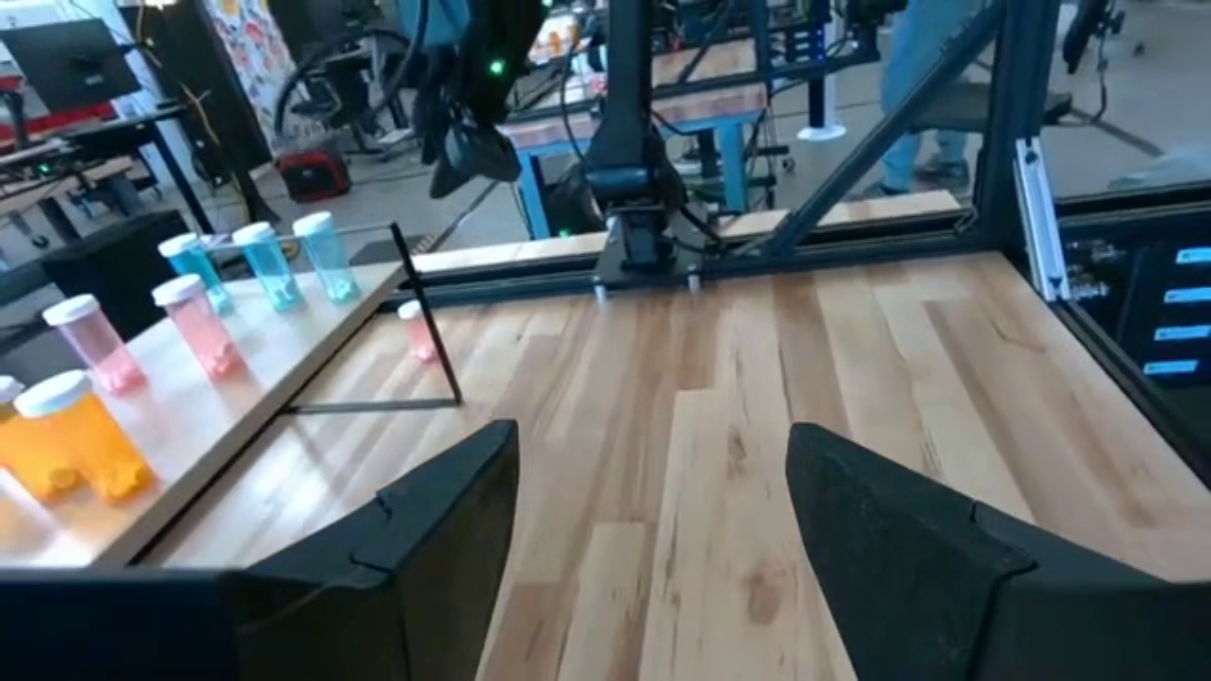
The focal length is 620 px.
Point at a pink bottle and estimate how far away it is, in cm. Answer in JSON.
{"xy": [78, 318], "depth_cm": 37.3}
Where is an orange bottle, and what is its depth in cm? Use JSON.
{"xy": [61, 405], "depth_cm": 26.8}
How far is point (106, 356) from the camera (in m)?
0.39
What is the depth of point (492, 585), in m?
0.09
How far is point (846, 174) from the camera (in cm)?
60.1
